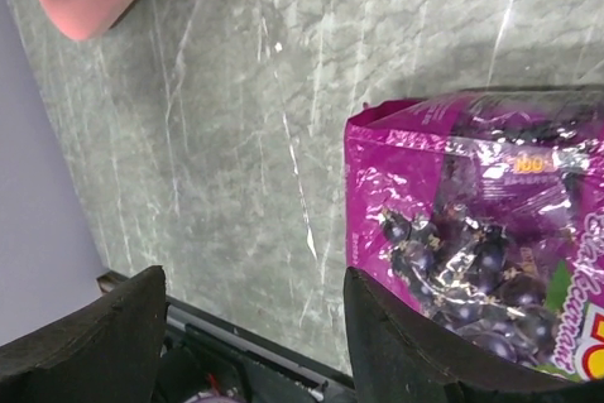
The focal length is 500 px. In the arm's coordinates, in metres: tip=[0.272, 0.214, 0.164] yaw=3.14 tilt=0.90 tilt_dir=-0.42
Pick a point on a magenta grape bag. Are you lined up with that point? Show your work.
Magenta grape bag: pixel (507, 209)
Going straight down, the gripper lands at: (424, 189)
Error right in the image: about 0.031 m
Error up in the image: about 0.003 m
Image right, in the arm's axes = (cos(yaw), sin(yaw)) = (cos(3.14), sin(3.14)) = (-1.000, 0.002)
Image up, in the arm's axes = (-sin(yaw), cos(yaw)) = (-0.002, -1.000)
Move = error right * image right + error up * image up = 0.031 * (-1.000, 0.002) + 0.003 * (-0.002, -1.000) = (-0.031, -0.003) m
Target = tip + move = (0.272, 0.214) + (-0.031, -0.003) = (0.241, 0.211) m
Length of the move = sqrt((-0.031)^2 + (-0.003)^2) = 0.031 m
Lined up (within 0.02 m)? 0.031 >= 0.02, so no
